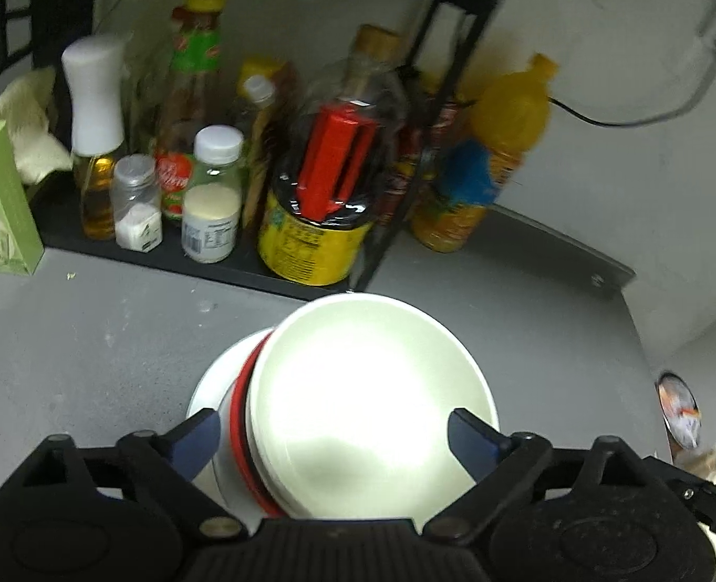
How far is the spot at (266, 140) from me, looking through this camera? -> Around 30.8 cm
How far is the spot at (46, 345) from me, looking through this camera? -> Around 25.9 cm
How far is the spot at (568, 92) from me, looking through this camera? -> Around 39.0 cm
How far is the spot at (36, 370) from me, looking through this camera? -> Around 24.3 cm
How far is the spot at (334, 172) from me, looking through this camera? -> Around 27.1 cm
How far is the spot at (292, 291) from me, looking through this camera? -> Around 36.8 cm
